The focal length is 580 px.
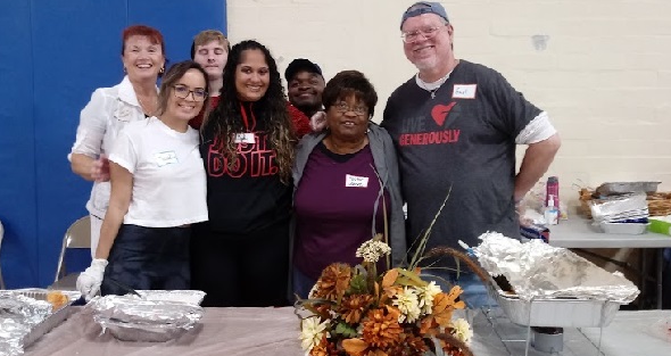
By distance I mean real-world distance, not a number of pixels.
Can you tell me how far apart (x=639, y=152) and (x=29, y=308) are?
10.7ft

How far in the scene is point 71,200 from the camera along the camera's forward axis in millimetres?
3282

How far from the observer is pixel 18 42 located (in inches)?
125

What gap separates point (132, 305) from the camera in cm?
152

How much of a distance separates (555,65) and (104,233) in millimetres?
2655

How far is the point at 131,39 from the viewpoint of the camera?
2.43 m

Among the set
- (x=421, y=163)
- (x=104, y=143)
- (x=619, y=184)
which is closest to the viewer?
(x=421, y=163)

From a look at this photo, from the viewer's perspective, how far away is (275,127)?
2.10 m

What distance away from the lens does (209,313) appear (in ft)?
5.50

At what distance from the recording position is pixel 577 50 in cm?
339

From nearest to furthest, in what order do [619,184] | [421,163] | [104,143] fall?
[421,163], [104,143], [619,184]

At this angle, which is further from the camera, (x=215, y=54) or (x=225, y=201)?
(x=215, y=54)

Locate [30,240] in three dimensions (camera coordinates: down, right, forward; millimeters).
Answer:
(361, -1761, 3294)

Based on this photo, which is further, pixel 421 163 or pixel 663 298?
pixel 663 298

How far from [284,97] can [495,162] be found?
0.81 m

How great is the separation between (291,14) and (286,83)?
1.86 ft

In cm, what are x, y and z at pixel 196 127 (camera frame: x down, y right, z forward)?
(-19, -52, 215)

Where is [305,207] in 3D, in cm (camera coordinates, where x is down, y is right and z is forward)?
(10, -11, 203)

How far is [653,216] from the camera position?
10.0 feet

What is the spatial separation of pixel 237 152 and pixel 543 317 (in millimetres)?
1182

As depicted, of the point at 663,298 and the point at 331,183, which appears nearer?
the point at 331,183

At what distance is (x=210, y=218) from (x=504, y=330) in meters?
1.04

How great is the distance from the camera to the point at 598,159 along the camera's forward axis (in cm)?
345
